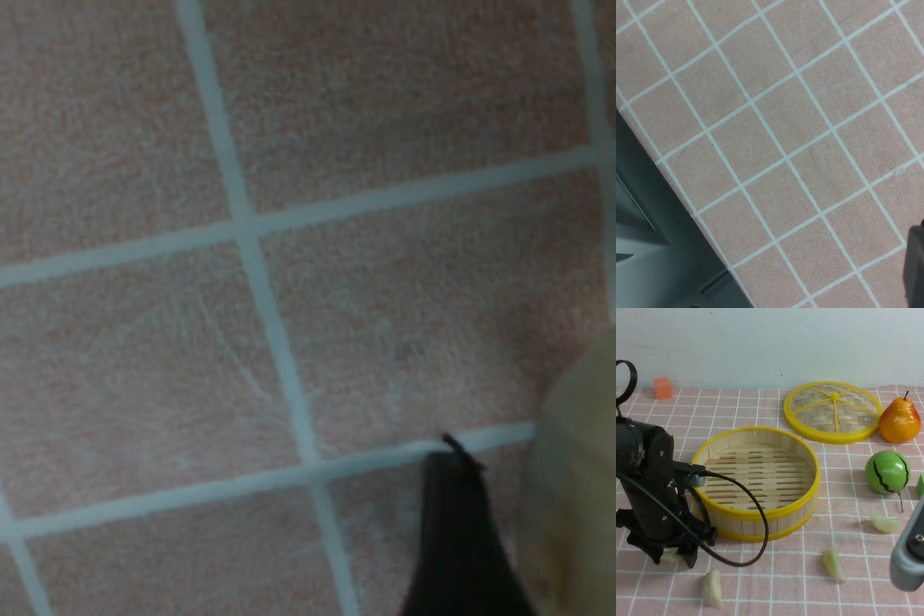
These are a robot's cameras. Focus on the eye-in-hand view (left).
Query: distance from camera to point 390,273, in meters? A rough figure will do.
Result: 0.11m.
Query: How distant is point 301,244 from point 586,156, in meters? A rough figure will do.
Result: 0.04m.
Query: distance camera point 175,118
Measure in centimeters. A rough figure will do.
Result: 10cm.
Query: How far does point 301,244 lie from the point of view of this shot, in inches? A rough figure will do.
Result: 4in.
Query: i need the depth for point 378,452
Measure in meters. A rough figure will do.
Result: 0.11m.
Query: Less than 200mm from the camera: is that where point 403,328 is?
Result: Yes.
